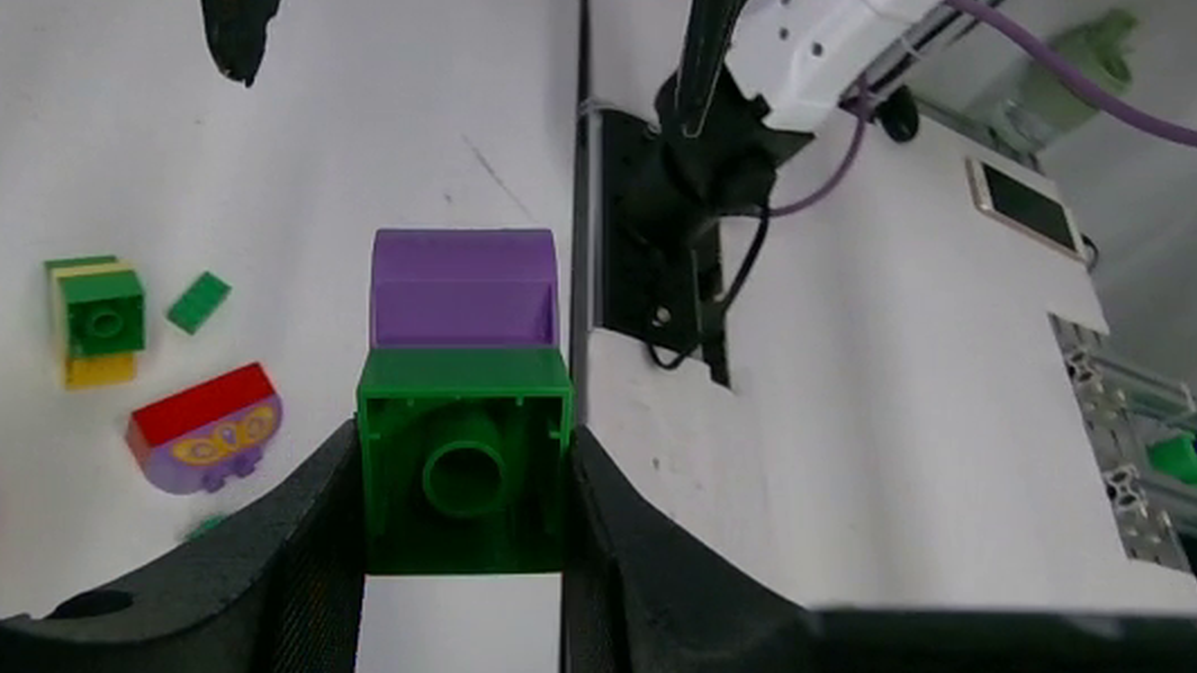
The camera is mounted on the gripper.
Question: Whats the length of the purple-green lego at (448, 286)
Use cm.
Answer: 3.1 cm.

Question: How wide does the hand have to open to take the purple-green lego at (448, 286)? Use cm.
Answer: 2.0 cm.

Question: Measure the green lego at (464, 426) to the purple-green lego at (448, 286), straight line. Use cm.
Answer: 2.7 cm.

